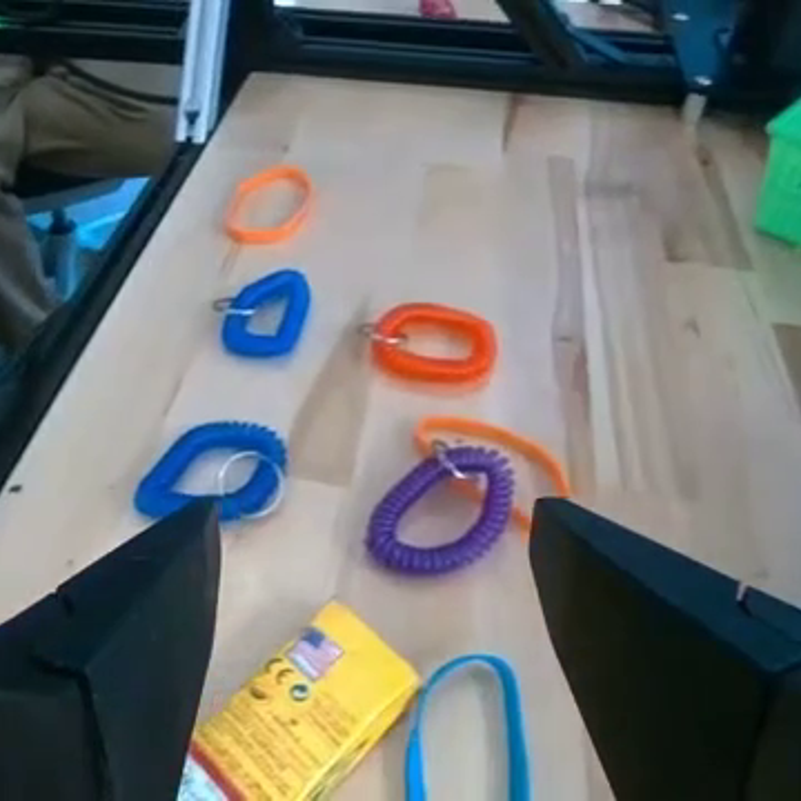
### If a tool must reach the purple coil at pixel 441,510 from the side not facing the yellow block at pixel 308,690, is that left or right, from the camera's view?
Right

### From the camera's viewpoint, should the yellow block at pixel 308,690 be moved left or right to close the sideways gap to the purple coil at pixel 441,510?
Right

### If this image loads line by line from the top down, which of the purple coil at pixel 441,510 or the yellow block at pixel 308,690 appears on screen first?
The purple coil

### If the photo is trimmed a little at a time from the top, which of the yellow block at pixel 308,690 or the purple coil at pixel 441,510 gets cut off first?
The purple coil

